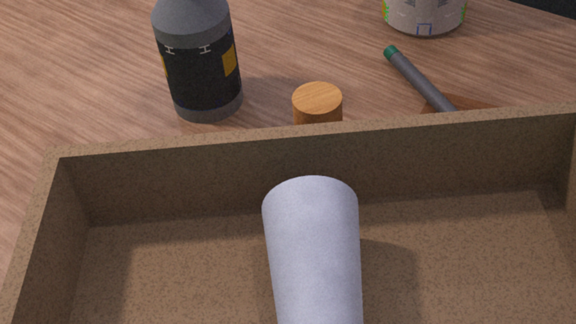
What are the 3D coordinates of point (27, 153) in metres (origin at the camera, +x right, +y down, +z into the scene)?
(-0.230, -0.008, 0.545)

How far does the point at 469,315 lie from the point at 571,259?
87mm

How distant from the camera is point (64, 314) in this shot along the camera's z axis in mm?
413

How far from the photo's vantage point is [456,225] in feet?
1.48

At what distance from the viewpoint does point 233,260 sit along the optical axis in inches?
17.49

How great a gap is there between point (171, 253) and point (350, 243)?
14.3cm

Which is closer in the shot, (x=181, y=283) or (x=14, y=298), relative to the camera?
(x=14, y=298)

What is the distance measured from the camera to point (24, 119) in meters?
0.58

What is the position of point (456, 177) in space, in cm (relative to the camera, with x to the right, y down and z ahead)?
(12.6, 1.1, 46.2)

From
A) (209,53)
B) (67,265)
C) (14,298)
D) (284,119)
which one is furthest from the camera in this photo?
(284,119)

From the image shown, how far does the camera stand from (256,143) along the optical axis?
0.43 metres

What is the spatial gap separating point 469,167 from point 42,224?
11.75 inches

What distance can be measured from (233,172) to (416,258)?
0.14m

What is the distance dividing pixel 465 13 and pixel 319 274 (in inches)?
14.80

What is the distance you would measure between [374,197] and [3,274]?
283 mm

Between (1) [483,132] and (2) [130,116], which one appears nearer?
(1) [483,132]

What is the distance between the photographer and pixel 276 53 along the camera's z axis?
0.62 metres

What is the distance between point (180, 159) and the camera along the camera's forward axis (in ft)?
1.43

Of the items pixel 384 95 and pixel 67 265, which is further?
pixel 384 95

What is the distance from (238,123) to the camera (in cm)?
55.2

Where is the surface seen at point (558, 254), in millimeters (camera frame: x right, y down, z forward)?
(188, 64, 428)

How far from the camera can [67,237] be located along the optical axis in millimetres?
429

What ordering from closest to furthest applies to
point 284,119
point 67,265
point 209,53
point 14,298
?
point 14,298
point 67,265
point 209,53
point 284,119
